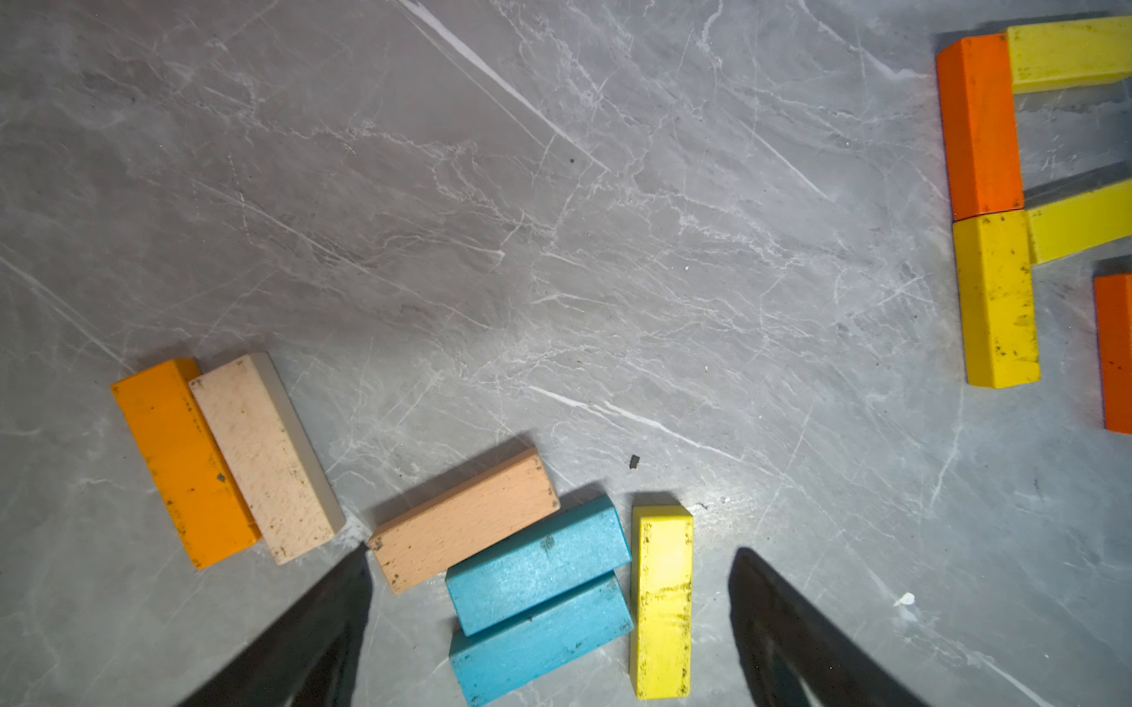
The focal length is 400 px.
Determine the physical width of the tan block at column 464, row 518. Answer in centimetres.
3.2

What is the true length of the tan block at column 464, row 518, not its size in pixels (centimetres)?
8.8

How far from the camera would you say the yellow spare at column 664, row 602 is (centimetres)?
20.4

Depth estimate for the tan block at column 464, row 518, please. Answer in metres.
0.191

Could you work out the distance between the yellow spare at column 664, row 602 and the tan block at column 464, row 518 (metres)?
0.111

